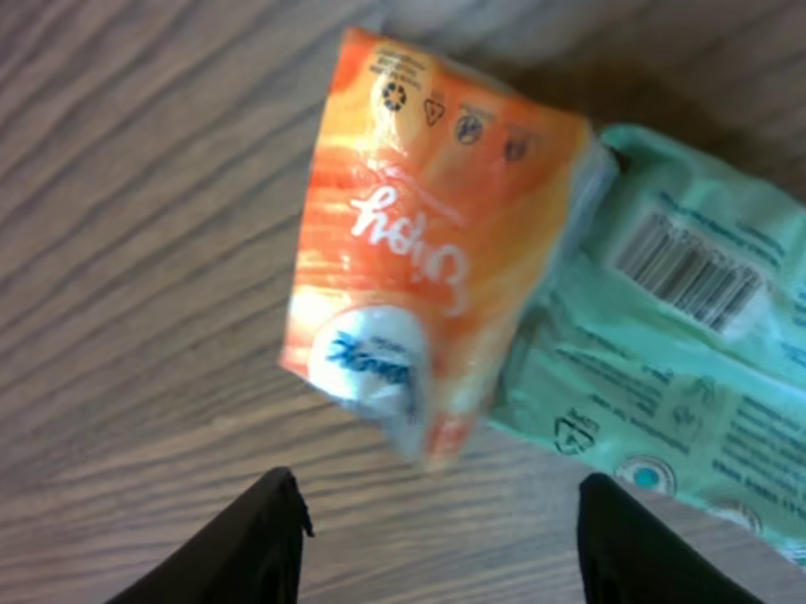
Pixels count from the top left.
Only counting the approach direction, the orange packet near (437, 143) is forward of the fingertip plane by 2 cm.
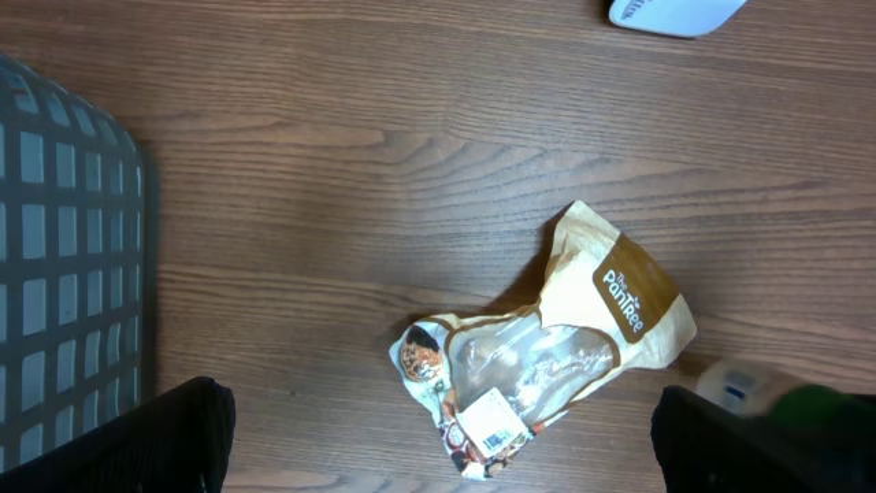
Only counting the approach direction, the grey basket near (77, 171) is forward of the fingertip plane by 16 cm.
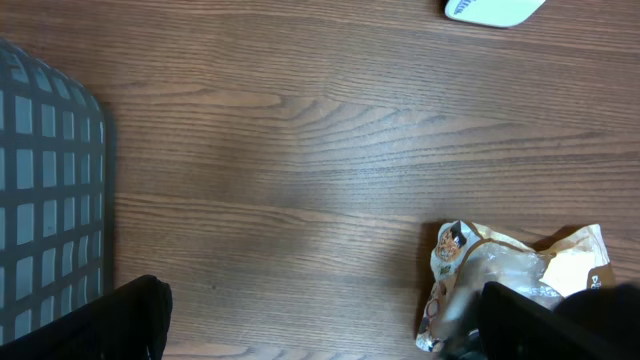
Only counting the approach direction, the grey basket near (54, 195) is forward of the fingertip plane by 14 cm.
